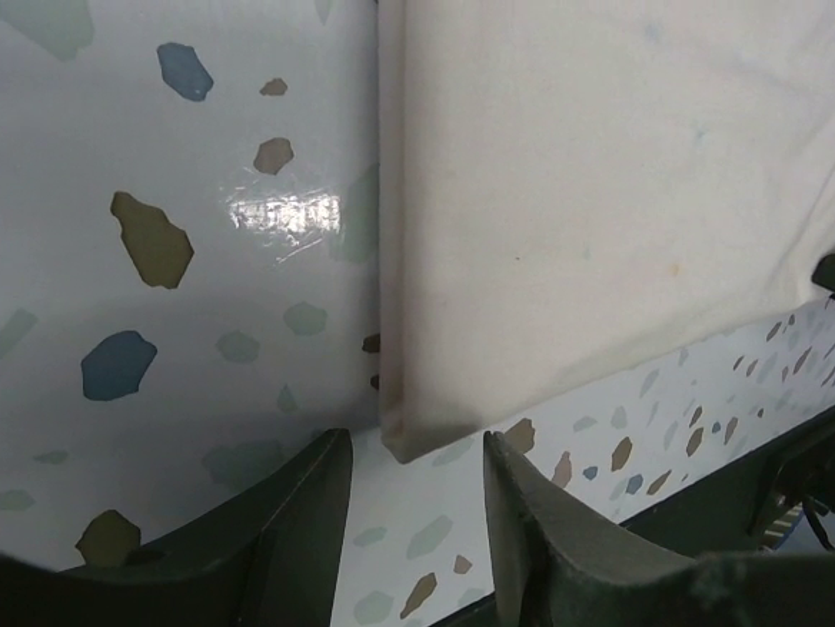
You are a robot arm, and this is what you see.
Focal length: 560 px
> how far left-right is the cream cloth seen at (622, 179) relative to the hand
(Unit: metres) No need to be exact.
right: 0.06
> Tool tip moves 0.1m along its heading. Still short of the cream cloth afterwards?
Nope.
